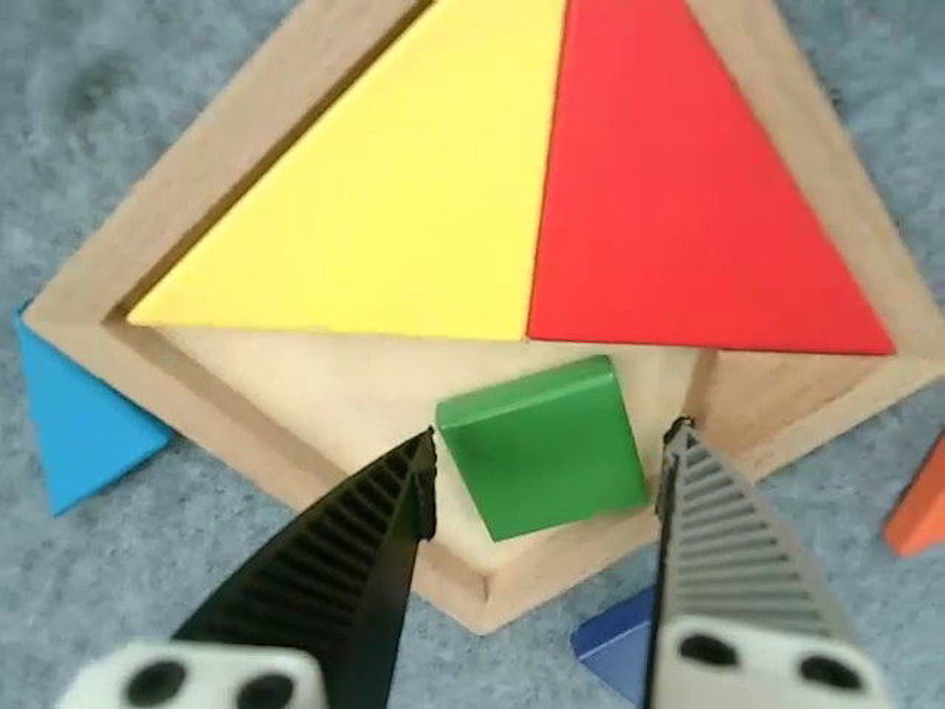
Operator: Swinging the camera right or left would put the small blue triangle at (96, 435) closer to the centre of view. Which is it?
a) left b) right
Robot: a)
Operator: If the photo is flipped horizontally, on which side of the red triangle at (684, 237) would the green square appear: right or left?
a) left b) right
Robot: b)
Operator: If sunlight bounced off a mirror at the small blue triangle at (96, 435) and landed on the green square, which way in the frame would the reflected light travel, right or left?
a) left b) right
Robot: b)
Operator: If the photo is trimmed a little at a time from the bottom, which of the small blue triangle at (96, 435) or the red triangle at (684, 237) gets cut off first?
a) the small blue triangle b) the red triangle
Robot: a)
